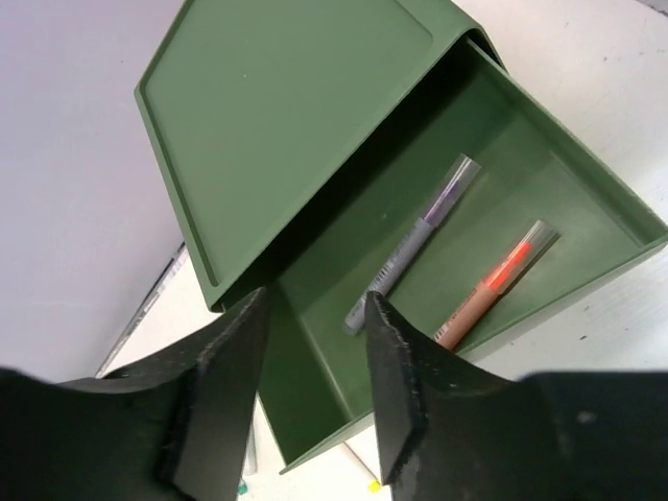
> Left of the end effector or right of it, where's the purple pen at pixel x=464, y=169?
right
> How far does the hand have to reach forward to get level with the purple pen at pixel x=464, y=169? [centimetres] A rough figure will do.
9 cm
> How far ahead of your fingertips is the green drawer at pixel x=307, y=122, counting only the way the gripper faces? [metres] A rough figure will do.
0.09 m
